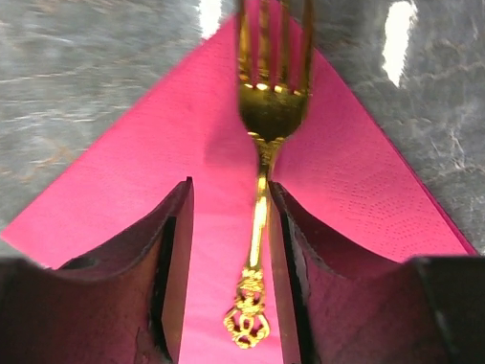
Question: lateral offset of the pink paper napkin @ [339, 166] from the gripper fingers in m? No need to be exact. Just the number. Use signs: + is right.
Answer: 0.04

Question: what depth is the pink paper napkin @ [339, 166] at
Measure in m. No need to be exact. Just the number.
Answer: 0.15

